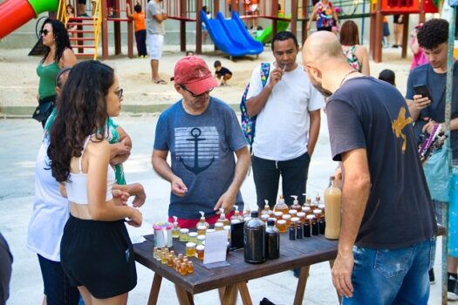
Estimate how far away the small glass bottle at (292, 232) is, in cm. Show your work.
Edges: (292, 222), (292, 240)
Real span ≈ 9.6 cm
Apparent span = 240 − 222 = 18 px
Focal length ≈ 650 px
Distance from the camera = focal length × real span ÷ apparent span = 650 × 9.6 ÷ 18 = 346.7 cm
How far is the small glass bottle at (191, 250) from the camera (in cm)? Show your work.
Edges: (190, 242), (190, 257)
Real span ≈ 7.4 cm
Apparent span = 257 − 242 = 15 px
Distance from the camera = focal length × real span ÷ apparent span = 650 × 7.4 ÷ 15 = 320.7 cm
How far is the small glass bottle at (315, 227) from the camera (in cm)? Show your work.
Edges: (315, 216), (315, 235)
Real span ≈ 10.4 cm
Apparent span = 235 − 216 = 19 px
Distance from the camera = focal length × real span ÷ apparent span = 650 × 10.4 ÷ 19 = 355.8 cm
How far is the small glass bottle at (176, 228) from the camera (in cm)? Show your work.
Edges: (176, 216), (176, 238)
Real span ≈ 11.5 cm
Apparent span = 238 − 216 = 22 px
Distance from the camera = focal length × real span ÷ apparent span = 650 × 11.5 ÷ 22 = 339.8 cm
